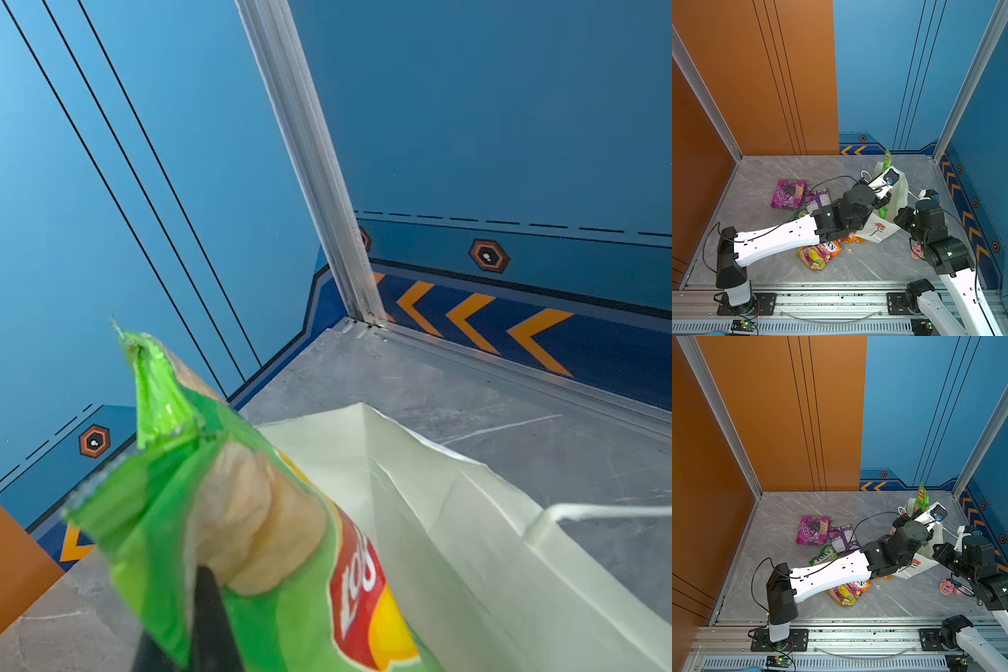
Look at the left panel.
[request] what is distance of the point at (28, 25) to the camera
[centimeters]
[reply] 41.6 centimeters
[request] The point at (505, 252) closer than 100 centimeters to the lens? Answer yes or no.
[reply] Yes
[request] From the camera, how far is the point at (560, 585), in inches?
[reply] 7.3 inches
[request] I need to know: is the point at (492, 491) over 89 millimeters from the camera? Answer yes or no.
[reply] Yes
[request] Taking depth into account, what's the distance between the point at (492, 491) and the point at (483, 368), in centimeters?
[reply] 49.0 centimeters
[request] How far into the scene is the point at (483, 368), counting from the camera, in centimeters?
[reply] 68.5 centimeters
